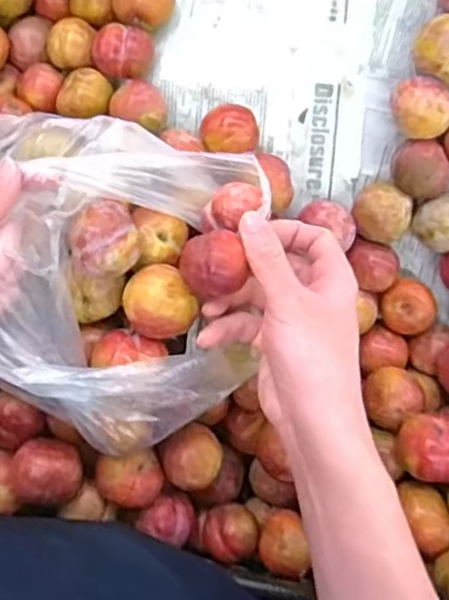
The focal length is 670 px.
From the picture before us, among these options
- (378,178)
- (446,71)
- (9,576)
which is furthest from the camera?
(378,178)

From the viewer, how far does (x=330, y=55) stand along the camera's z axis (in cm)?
50.1

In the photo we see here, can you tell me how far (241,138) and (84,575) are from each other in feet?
0.969

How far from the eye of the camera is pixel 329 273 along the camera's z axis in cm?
40.6

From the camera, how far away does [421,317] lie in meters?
0.521

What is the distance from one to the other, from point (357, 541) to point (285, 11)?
0.361 m

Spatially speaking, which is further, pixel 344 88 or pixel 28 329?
pixel 344 88

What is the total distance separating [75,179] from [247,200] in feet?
0.362

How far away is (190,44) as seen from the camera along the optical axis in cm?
50.1

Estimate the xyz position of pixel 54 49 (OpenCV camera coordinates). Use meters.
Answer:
(-0.131, -0.194, 0.493)

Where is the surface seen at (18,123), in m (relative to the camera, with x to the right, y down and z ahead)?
(-0.139, -0.118, 0.431)

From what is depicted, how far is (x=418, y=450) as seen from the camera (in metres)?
0.478

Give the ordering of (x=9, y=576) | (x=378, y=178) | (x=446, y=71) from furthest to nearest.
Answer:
(x=378, y=178)
(x=446, y=71)
(x=9, y=576)

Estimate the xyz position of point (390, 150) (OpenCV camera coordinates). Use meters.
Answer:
(0.127, -0.115, 0.521)

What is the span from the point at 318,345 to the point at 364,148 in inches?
8.48

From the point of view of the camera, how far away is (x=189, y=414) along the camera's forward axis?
17.35 inches

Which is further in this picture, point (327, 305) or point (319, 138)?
point (319, 138)

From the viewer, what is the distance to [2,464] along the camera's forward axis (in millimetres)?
482

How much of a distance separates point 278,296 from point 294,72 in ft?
0.703

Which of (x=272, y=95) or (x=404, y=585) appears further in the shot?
(x=272, y=95)

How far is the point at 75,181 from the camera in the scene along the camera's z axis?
0.390 meters

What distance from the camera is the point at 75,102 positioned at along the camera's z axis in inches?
18.80

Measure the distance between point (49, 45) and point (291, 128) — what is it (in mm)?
199
